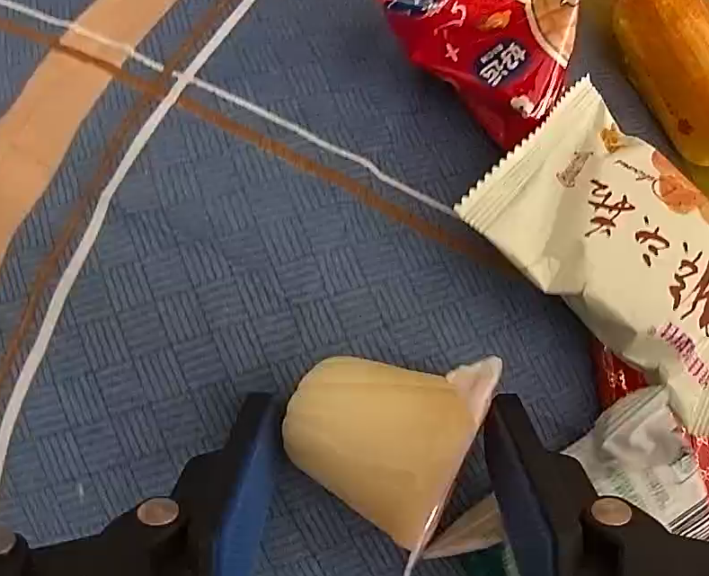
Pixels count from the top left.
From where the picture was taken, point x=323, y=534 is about 4.7 inches away.
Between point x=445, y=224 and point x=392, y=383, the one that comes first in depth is point x=392, y=383.
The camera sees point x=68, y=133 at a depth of 5.3 inches.
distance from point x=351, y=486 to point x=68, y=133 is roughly 4.6 inches
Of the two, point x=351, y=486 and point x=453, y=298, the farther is point x=453, y=298.
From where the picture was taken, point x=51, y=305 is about 4.8 inches away.
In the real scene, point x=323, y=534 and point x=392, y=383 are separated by 1.7 inches, point to point.
